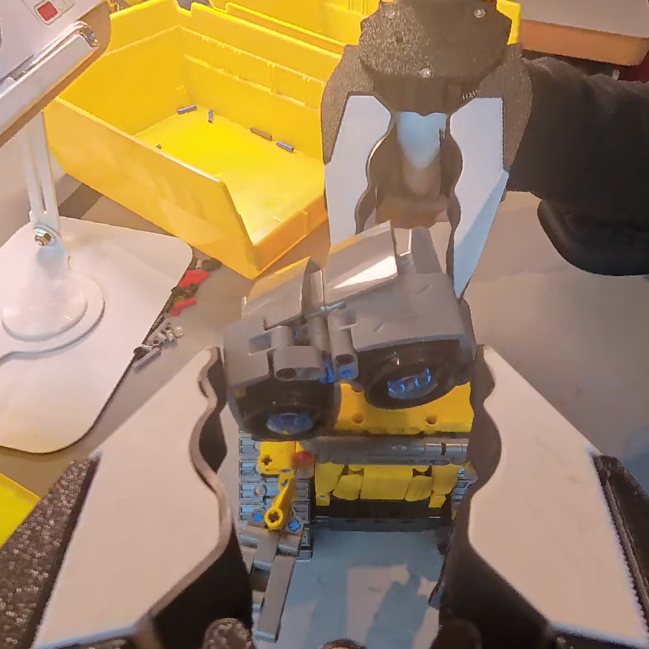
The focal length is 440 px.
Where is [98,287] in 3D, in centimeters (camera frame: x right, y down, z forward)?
(-18.8, -2.6, 39.9)

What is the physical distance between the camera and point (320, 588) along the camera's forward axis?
0.242 m

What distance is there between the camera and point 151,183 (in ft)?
1.312

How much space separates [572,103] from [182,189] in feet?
0.957

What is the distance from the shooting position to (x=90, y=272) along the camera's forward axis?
41.6 centimetres

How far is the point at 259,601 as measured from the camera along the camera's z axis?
0.535 feet

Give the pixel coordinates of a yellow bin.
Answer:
[191, 163]

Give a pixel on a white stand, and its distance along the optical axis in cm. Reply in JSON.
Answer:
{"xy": [14, 380], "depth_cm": 34.1}

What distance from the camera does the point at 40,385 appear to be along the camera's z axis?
338mm

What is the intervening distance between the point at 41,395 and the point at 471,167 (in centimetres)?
32.3

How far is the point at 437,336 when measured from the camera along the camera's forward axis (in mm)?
127

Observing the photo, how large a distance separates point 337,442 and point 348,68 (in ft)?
0.619

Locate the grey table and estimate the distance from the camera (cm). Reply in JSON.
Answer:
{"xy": [569, 358], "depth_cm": 35.1}

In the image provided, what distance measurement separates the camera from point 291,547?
170 mm

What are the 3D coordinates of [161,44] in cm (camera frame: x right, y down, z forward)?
(-17.2, -29.3, 55.3)

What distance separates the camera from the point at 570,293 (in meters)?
0.399
